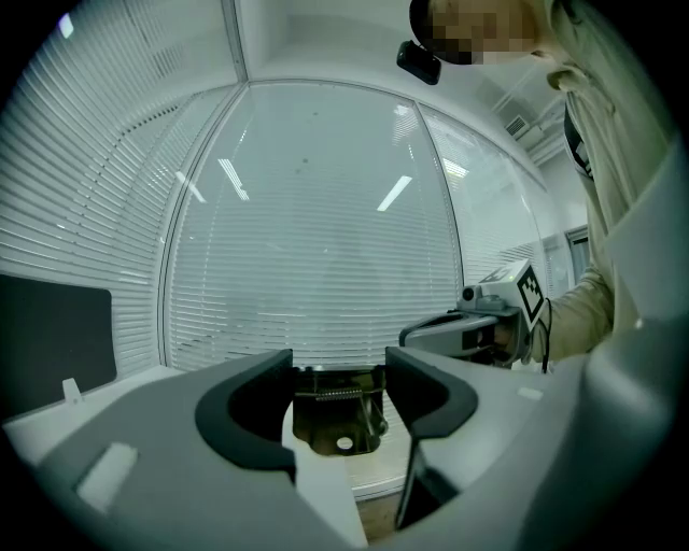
What's the range from the camera to point x=211, y=326? (in centimetres) Leave out the unit. 43.3
How much is the distance from point x=258, y=293 to point x=211, y=326? (in centimetres) Leave out the unit. 20.5
Is point x=258, y=293 at less than 20 centimeters from the camera? (Y/N) N
Point x=270, y=314 — depth? (in centimetres) Leave out the unit. 47.0
Has point x=212, y=223 got more than 20 centimeters of space between it and the camera? (Y/N) Y
Find the distance between point x=218, y=297 and the camera. (in centimetres) Leave out the unit. 45.2
Compute the depth of point x=390, y=341 in camera coordinates. (in centimetres) Leave out the unit. 50.6
How far is point x=267, y=338 from me, looking through this camera? (in centimetres) Leave out the unit. 45.6
